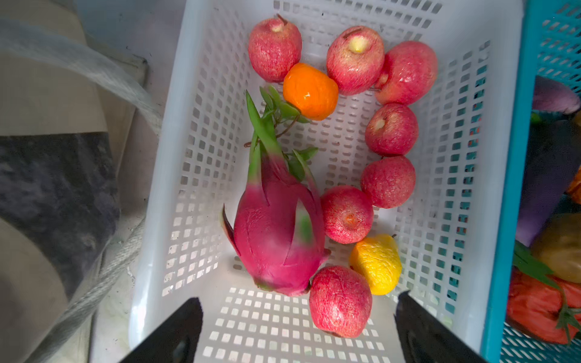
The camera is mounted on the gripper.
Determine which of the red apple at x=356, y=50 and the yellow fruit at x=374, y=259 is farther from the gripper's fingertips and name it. The red apple.
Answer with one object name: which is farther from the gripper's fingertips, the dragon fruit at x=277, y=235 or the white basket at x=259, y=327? The white basket.
